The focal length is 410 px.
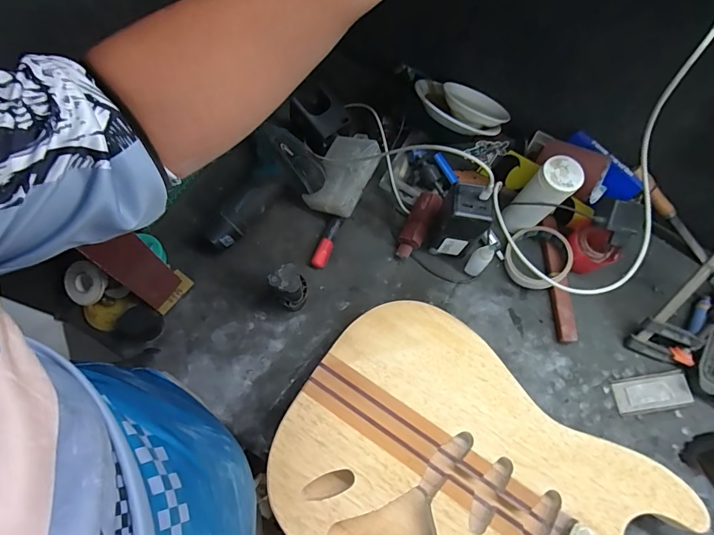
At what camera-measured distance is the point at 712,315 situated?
0.536m

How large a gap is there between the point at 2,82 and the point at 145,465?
9.48 inches

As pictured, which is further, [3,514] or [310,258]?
[310,258]

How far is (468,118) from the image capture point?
583 mm

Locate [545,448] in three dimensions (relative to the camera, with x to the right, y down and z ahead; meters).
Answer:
(0.220, 0.212, 0.488)

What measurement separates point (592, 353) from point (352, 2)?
1.767ft

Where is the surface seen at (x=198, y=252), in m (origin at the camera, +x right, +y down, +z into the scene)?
(-0.226, -0.021, 0.582)

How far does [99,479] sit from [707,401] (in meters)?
0.693

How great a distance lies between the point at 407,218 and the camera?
1.986 feet

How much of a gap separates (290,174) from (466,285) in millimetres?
298

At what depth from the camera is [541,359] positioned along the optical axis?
22.54 inches

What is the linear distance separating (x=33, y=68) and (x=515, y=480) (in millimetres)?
564

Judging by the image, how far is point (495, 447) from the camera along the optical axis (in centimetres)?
48.7

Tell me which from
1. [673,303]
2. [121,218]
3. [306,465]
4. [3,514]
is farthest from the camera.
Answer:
[673,303]

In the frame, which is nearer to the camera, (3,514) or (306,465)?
(3,514)

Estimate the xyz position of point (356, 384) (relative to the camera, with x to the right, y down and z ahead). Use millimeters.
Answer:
(-2, 144, 508)

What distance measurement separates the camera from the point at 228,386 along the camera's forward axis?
21.04 inches

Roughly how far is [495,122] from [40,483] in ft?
1.964

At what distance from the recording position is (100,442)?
215 mm

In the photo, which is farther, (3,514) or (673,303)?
(673,303)

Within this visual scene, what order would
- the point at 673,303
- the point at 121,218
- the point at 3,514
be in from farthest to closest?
the point at 673,303 > the point at 121,218 > the point at 3,514

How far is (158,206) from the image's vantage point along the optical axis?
29.6 centimetres

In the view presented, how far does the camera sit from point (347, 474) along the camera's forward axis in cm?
49.2
